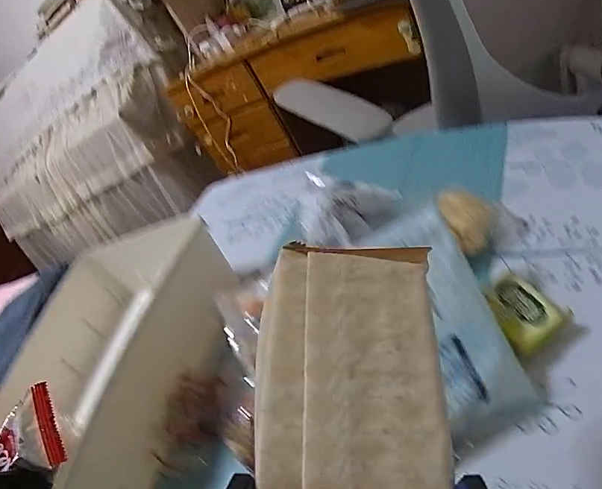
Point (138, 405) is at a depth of 319 mm.
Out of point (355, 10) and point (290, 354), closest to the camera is point (290, 354).
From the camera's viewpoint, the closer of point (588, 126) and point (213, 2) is point (588, 126).
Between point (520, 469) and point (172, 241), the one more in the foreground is point (520, 469).
